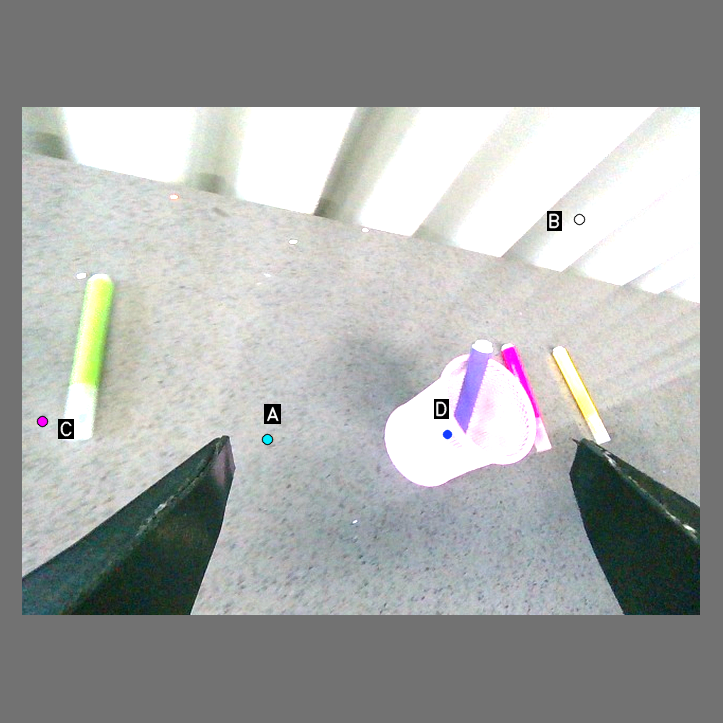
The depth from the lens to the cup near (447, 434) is 30.8 cm.
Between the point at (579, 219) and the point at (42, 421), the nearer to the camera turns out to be the point at (42, 421).
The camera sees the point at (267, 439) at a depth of 33.6 cm.
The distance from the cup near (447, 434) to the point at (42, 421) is 27.5 cm.
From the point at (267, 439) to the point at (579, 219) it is 54.2 cm.
